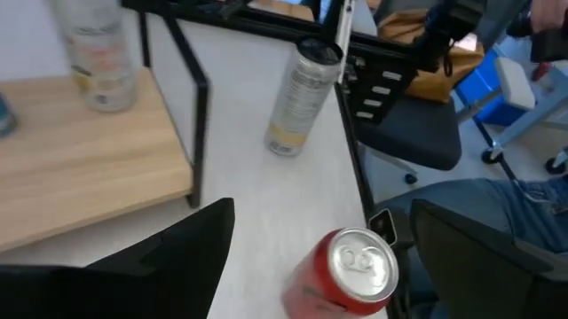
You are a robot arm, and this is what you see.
<question>Which one is deeper in the image, point x=316, y=232 or point x=229, y=295?</question>
<answer>Point x=316, y=232</answer>
<question>How far off is point x=55, y=89 from whoever took this picture? No need to be exact.</question>
<answer>32 cm</answer>
<question>At what distance from the camera does point x=467, y=157 appear? No need to be exact.</question>
<answer>182 cm</answer>
<question>Give me the range from the camera to point x=201, y=242. No need to be exact.</question>
<answer>8 cm</answer>
<question>Depth reading at point x=276, y=208? No need to be exact.</question>
<answer>36 cm</answer>
<question>Does point x=176, y=216 fall at a range of less than 24 cm from the camera? Reply YES or NO.</question>
<answer>NO</answer>
<question>distance from point x=201, y=242 to point x=316, y=232? No need to be exact.</question>
<answer>29 cm</answer>
<question>Any idea how far point x=276, y=208 is from point x=176, y=216? No need to be exact.</question>
<answer>12 cm</answer>
